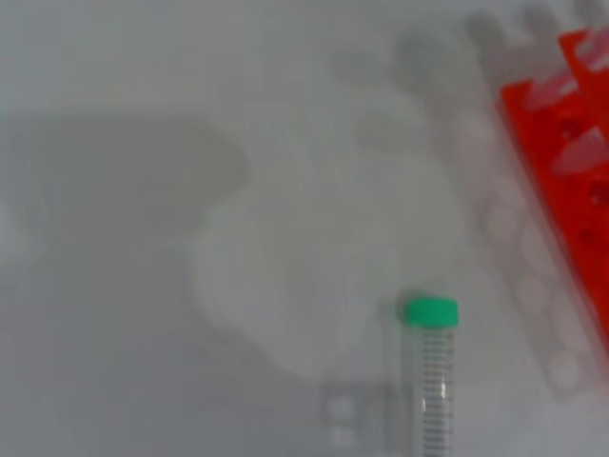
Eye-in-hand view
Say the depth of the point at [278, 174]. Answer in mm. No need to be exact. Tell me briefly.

Looks like 260 mm.

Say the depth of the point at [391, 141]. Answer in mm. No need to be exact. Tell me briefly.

Looks like 280 mm.

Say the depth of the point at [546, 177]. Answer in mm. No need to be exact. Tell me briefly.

Looks like 285 mm.

